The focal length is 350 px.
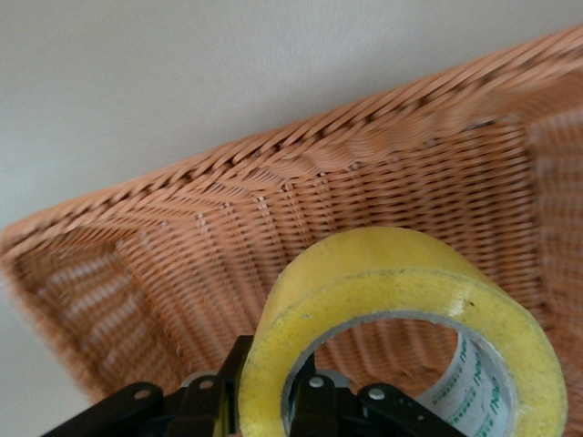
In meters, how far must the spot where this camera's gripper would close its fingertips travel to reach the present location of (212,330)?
0.124

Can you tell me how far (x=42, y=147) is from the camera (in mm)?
235

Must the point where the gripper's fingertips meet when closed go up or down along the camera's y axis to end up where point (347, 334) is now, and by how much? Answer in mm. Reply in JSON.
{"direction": "down", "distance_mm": 20}

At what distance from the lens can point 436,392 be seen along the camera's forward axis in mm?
165

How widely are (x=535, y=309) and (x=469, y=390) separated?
125 mm

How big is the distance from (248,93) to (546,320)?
241 millimetres

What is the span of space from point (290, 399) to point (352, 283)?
0.051 meters

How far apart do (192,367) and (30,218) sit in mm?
172

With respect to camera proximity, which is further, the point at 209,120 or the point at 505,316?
the point at 209,120

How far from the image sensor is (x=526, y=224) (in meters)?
0.212

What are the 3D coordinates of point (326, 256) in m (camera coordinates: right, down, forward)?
(0.012, 0.012, 0.127)

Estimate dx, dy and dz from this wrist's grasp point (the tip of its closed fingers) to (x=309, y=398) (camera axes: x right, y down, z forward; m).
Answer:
(0.015, -0.008, -0.057)

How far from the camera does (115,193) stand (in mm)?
176

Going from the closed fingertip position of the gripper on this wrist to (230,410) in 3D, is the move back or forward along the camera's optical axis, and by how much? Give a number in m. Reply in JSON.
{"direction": "back", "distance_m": 0.042}

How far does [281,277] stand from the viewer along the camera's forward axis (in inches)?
6.10

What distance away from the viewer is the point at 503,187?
8.05 inches

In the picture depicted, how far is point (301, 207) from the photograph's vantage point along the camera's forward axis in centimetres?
22.3

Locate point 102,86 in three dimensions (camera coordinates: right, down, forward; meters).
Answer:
(-0.117, -0.083, 0.213)

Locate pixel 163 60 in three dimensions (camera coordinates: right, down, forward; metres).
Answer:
(-0.076, -0.094, 0.203)

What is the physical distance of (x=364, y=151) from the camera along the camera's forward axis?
0.615 feet

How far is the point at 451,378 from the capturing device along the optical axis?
16.0cm

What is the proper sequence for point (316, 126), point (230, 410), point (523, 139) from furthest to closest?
1. point (523, 139)
2. point (316, 126)
3. point (230, 410)

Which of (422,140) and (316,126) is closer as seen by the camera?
(316,126)

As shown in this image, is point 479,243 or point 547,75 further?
point 479,243

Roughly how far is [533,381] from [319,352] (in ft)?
0.587

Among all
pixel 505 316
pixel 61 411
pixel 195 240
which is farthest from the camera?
pixel 61 411

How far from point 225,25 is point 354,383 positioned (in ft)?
0.865
